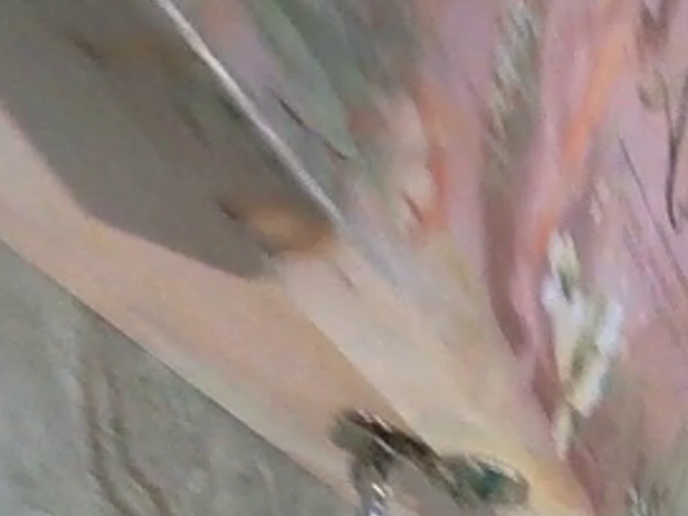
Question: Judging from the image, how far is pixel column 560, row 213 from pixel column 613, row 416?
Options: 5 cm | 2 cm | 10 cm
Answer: 5 cm

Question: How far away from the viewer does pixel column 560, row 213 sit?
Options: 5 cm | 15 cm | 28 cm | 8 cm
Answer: 15 cm

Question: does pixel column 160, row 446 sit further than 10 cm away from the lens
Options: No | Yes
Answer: Yes

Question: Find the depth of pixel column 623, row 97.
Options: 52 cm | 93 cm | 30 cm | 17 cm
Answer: 17 cm

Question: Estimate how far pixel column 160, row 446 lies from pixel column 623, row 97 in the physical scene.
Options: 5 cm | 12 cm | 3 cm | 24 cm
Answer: 12 cm

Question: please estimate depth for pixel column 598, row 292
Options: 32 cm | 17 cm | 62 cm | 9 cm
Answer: 17 cm

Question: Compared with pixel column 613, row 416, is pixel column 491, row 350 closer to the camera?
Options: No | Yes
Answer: Yes

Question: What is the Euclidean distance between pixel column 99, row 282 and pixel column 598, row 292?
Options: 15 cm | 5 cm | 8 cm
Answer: 8 cm

